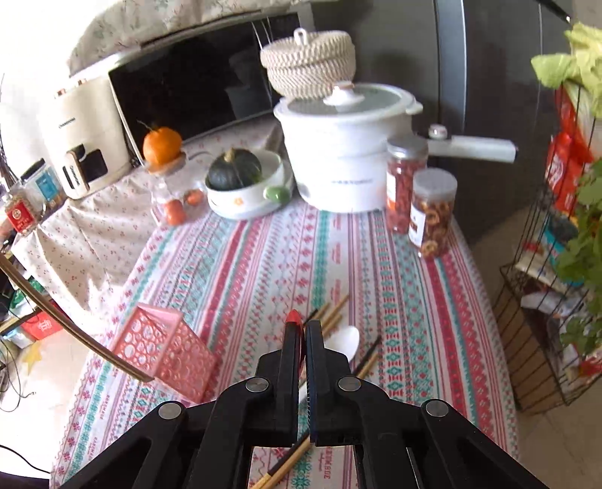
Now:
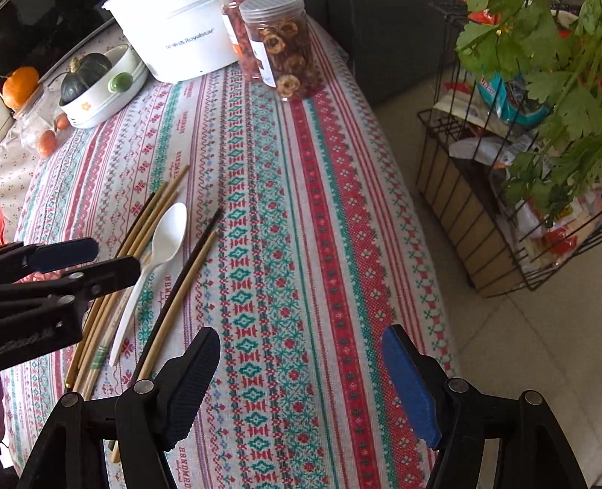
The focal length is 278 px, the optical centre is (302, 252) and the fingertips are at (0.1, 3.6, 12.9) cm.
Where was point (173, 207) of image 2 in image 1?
[348, 328]
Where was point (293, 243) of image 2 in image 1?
[433, 369]
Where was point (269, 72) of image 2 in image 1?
[420, 236]
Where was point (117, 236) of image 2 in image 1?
[277, 335]
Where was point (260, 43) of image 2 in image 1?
[422, 213]
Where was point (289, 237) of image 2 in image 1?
[430, 364]
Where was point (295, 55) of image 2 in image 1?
[442, 228]
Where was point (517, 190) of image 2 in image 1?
[568, 339]
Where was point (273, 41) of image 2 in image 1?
[432, 215]
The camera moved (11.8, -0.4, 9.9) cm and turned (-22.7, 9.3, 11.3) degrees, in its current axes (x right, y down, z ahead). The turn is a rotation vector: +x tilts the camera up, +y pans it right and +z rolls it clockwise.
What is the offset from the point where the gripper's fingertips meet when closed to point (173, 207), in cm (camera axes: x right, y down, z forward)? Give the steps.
In image 1: (348, 328)
Lens distortion: too large to triangulate
Estimated depth ~ 22.5 cm
Right of the camera ~ -11.4 cm
Down from the camera ~ -4.0 cm
Offset = (right, down, depth) - fingertips = (-11.4, -4.0, 22.5) - (0.1, 3.6, 12.9) = (-11.5, -7.6, 9.6) cm
Between the fingers? no
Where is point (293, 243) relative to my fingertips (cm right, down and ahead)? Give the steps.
In image 1: (433, 369)
Lens distortion: too large to triangulate
Estimated depth ~ 21.3 cm
Right of the camera = (x - centre x) * depth / focal length = (293 - 302) * 21.3 / 278 = -0.7 cm
Down from the camera = (y - centre y) * depth / focal length = (243 - 252) * 21.3 / 278 = -0.7 cm
Offset = (right, down, depth) - fingertips = (-0.7, -0.7, 21.3) - (0.1, 3.6, 12.9) = (-0.8, -4.3, 8.4) cm
Between the fingers? no
